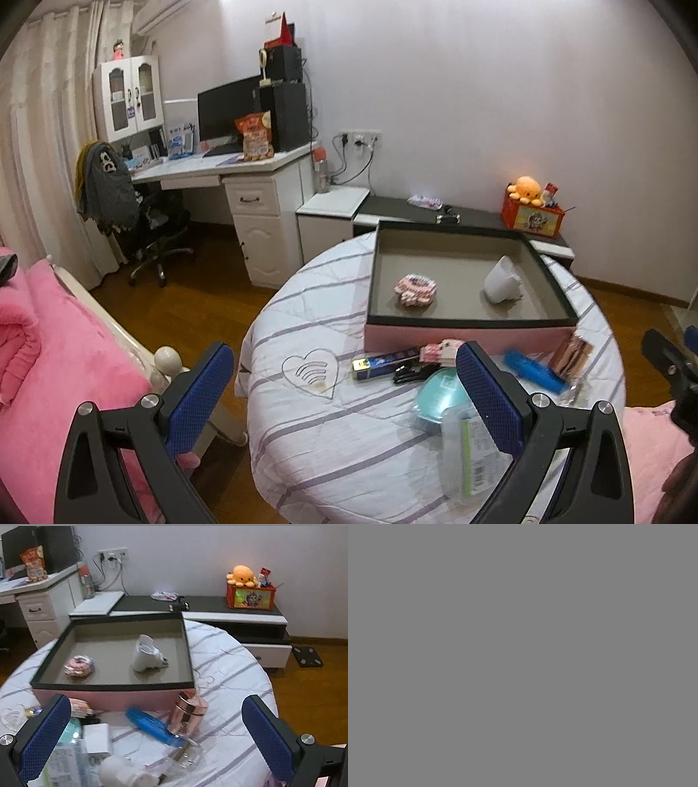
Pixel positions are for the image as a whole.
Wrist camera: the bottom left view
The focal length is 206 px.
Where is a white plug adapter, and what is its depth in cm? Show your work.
Position in the image: (147, 657)
Edge pixels: (143, 634), (150, 669)
Apparent size = sqrt((150 - 143)**2 + (669 - 634)**2) = 36 px
Real size ~ 6.7 cm
Depth = focal length * real size / apparent size = 206 * 6.7 / 36 = 38.3 cm
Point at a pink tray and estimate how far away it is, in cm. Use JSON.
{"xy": [112, 698], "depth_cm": 30.5}
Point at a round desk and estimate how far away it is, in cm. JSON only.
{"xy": [225, 676], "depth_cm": 36.0}
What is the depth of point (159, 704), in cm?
30.8
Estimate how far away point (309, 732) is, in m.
0.831
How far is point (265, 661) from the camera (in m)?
1.230
